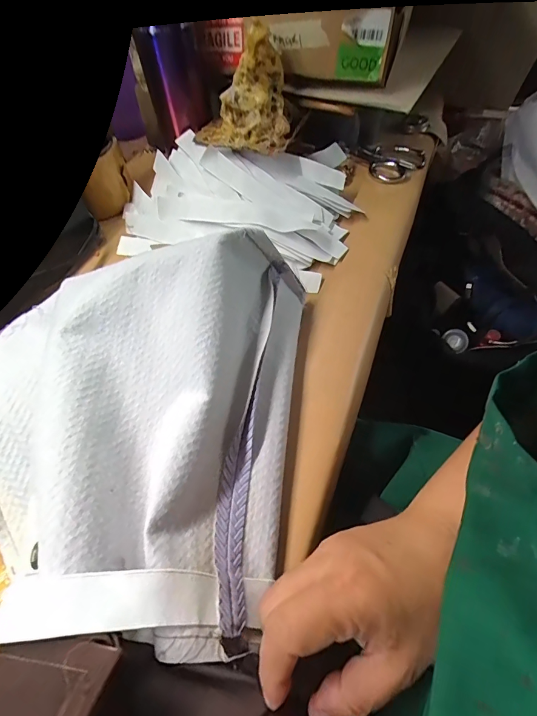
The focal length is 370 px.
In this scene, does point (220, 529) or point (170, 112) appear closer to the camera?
point (220, 529)

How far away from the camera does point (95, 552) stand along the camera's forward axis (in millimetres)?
207

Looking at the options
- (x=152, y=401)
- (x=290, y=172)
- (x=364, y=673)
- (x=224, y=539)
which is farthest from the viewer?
(x=290, y=172)

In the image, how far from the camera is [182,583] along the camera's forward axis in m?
0.21

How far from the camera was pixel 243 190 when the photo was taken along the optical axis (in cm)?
43.4

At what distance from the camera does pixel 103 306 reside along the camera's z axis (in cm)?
28.6

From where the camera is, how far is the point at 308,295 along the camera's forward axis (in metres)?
0.39

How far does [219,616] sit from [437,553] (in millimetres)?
122

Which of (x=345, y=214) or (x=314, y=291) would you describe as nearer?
(x=314, y=291)

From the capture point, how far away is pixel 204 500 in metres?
0.24

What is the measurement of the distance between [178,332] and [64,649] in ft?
0.61

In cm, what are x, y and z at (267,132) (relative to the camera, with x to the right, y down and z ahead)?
(-0.1, -26.1, 43.3)

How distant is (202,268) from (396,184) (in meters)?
0.35

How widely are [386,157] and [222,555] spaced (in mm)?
528

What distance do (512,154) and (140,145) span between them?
0.60 m

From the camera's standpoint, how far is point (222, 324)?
27.2 cm

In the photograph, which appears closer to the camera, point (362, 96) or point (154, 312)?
point (154, 312)

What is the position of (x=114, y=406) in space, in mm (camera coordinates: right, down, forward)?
(-109, 35, 266)

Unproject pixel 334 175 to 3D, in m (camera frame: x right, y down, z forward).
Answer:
(0.081, -0.224, 0.459)

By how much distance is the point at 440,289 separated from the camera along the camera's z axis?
58.6cm

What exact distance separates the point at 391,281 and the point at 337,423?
0.579ft

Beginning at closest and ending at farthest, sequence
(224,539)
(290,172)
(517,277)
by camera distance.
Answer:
(224,539), (290,172), (517,277)

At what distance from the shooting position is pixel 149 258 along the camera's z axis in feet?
0.97
